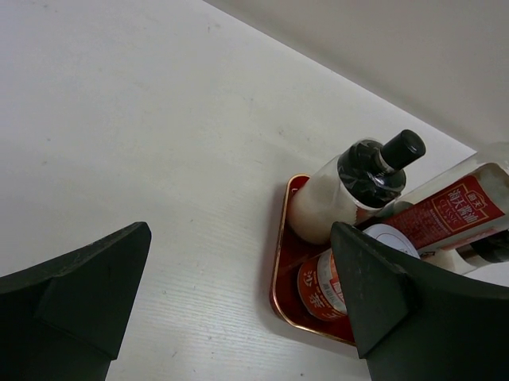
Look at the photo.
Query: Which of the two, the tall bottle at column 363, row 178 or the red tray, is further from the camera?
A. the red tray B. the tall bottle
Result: A
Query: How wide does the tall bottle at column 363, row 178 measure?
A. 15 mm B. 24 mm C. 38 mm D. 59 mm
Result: D
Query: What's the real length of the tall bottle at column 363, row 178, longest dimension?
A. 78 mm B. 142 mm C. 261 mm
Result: B
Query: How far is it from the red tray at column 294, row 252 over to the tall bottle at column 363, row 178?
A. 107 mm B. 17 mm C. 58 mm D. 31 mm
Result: A
